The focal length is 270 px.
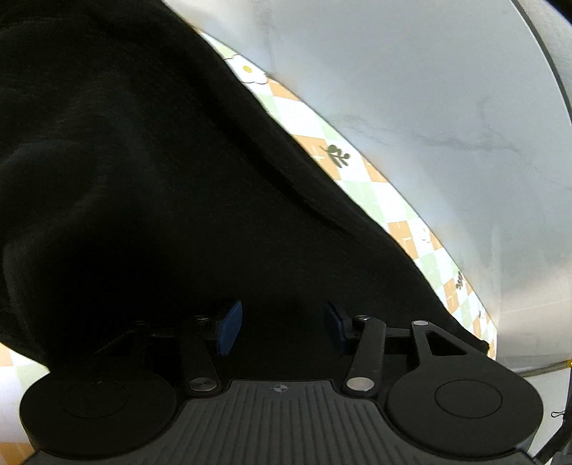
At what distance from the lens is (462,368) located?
58mm

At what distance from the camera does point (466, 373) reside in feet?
0.183

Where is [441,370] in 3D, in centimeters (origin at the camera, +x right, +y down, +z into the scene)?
(4.4, 3.6, 6.0)

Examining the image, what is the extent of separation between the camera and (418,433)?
4.1 centimetres

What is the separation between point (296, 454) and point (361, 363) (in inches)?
1.44

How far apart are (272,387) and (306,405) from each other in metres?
0.010

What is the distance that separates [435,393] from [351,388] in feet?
0.073

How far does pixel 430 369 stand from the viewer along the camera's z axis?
2.40 inches

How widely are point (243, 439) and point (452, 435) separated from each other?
4.4 cm

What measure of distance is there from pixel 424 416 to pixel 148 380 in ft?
0.225

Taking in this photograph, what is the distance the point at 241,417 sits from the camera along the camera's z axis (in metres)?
0.049

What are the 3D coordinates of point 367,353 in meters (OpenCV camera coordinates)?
(0.026, 0.034, 0.075)

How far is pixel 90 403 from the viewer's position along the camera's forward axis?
1.71 inches

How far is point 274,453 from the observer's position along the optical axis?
0.040 m

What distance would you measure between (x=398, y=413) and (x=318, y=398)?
0.020 m

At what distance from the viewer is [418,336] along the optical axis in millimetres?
82

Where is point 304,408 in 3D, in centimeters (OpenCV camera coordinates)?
(0.5, 3.8, 5.3)

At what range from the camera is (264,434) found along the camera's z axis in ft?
0.148
